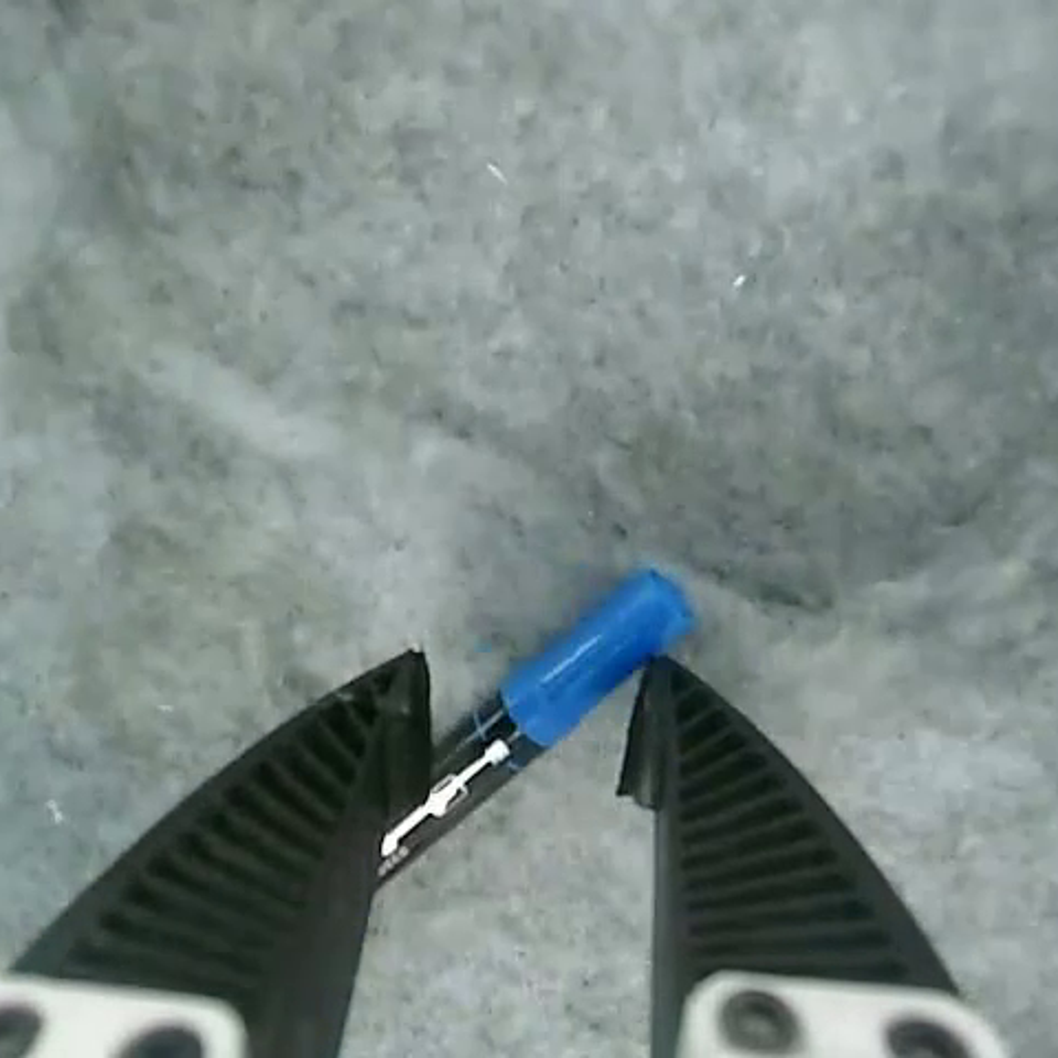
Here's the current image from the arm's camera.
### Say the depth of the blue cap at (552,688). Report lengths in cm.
13.2 cm from the camera.

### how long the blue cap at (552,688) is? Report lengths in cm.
It's 2.8 cm long.

